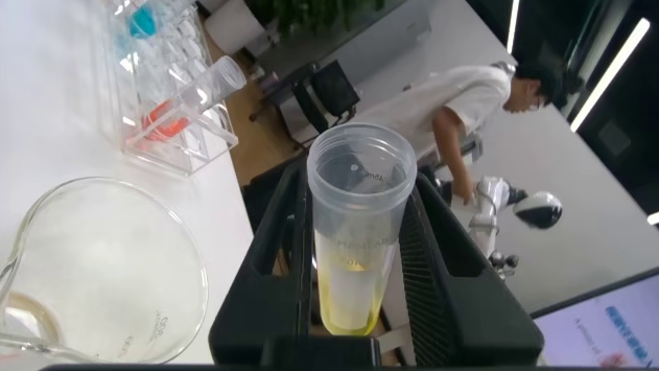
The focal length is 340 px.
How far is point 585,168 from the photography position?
2850mm

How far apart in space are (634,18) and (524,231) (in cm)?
226.4

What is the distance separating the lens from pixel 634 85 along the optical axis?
3320 millimetres

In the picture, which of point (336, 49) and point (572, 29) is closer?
point (336, 49)

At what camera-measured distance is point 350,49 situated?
3244 millimetres

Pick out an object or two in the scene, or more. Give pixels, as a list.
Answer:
- tube (355, 238)
- beaker (90, 271)

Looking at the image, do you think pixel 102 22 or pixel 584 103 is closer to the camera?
pixel 102 22

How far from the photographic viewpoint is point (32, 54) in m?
0.280

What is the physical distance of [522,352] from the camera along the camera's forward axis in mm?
72

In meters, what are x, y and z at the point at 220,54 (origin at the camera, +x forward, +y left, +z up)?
(2.851, 0.914, 1.098)

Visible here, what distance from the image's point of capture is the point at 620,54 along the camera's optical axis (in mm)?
3347

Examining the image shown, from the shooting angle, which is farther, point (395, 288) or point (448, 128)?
point (395, 288)

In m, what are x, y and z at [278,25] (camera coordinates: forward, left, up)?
(2.912, 0.438, 1.370)

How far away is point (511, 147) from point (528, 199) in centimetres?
147.5

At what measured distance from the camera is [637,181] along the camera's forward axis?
3.161 m

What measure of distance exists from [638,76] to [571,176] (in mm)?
1427

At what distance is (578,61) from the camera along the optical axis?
143.64 inches

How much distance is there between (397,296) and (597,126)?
2.665 m
